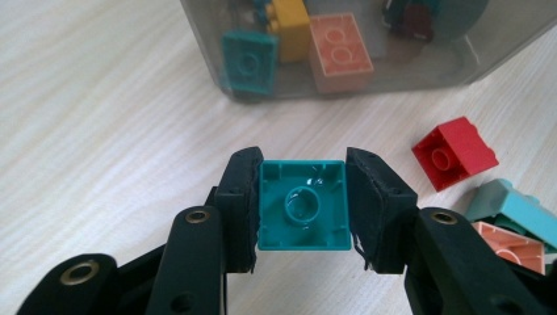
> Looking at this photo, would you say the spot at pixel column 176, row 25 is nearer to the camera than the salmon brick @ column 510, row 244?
no
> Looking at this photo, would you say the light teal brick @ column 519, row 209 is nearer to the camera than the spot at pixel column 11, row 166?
yes
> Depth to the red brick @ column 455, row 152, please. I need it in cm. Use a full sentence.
In camera coordinates, the red brick @ column 455, row 152 has a depth of 15.2 centimetres.
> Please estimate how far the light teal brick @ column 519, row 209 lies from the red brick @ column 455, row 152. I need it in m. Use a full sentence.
The red brick @ column 455, row 152 lies at a distance from the light teal brick @ column 519, row 209 of about 0.040 metres.
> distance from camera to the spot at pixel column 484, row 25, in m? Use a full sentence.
Measured from the camera, the spot at pixel column 484, row 25 is 0.140 metres away.
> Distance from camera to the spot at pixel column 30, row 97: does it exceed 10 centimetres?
yes
